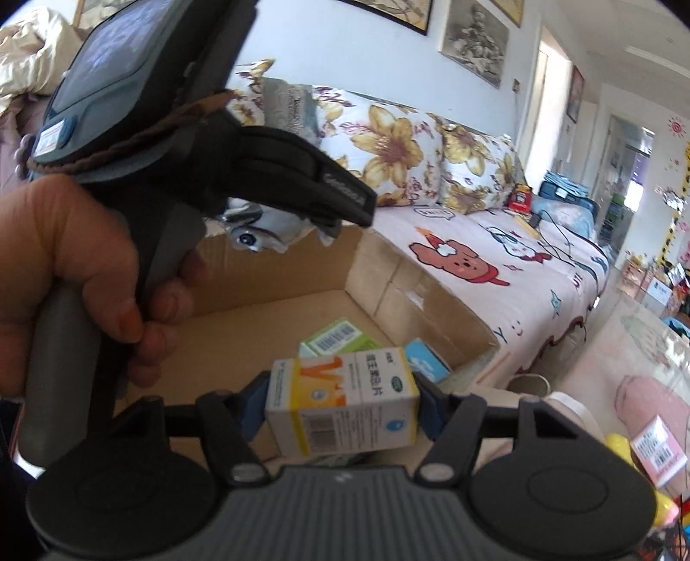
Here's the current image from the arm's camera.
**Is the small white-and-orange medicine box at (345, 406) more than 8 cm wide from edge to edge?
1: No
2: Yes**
1

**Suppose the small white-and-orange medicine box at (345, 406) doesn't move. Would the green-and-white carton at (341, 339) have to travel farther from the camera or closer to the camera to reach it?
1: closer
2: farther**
1

